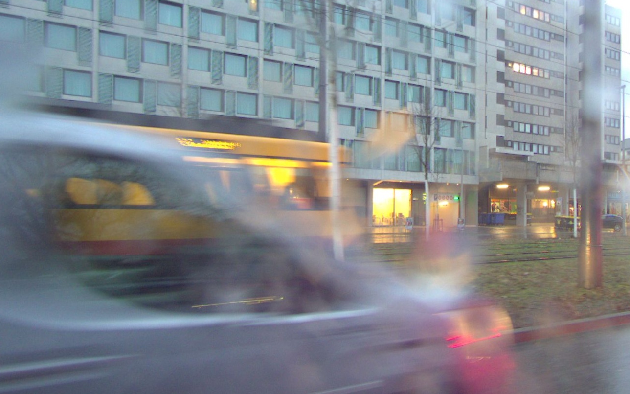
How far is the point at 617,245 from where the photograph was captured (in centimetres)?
1536

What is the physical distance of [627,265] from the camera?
1065 cm

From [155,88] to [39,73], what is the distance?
695cm

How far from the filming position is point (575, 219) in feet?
26.2

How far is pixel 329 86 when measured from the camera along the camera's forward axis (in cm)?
598

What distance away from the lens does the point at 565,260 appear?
11153mm

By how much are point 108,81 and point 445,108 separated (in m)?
29.9

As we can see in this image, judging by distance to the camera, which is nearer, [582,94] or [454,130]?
[582,94]

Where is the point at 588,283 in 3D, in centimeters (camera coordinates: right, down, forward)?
(464, 140, 775)

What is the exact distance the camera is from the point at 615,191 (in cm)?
5916

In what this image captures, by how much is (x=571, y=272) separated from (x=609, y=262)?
2.42m

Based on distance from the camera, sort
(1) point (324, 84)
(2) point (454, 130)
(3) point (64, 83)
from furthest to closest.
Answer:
(2) point (454, 130) > (3) point (64, 83) > (1) point (324, 84)

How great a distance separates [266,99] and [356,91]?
111 ft

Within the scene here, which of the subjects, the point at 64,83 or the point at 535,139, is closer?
the point at 64,83

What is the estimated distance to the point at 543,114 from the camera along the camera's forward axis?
69966 millimetres

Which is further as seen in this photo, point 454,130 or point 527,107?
point 527,107

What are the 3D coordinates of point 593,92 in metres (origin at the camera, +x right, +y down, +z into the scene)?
(4.77, -1.73, 7.85)

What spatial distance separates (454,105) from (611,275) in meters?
40.7

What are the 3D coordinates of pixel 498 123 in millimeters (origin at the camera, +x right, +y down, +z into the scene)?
(24516, -9455, 62465)

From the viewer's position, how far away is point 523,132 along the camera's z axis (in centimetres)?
6808

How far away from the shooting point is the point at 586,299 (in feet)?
22.5

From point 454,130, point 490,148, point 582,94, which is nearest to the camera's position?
point 582,94

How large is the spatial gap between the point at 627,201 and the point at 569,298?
6351 centimetres
